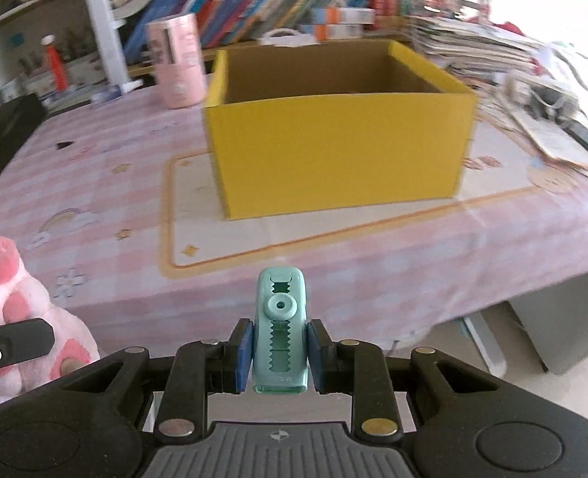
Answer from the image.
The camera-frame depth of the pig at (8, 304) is 0.115 m.
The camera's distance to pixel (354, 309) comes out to 0.336 m.
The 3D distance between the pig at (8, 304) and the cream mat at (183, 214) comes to 0.237 m.
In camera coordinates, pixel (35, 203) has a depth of 0.386 m.
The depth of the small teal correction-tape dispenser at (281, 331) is 0.126 m.
